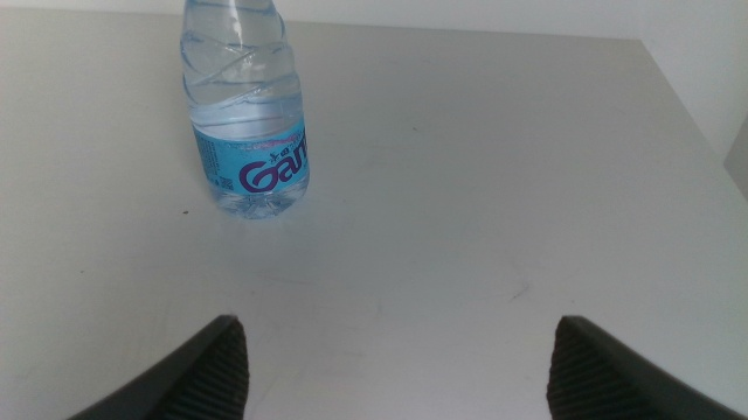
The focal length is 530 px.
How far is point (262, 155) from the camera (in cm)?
30.2
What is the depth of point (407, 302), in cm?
29.4
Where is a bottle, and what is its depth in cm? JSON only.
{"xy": [242, 86], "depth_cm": 27.8}
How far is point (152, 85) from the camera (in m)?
0.483
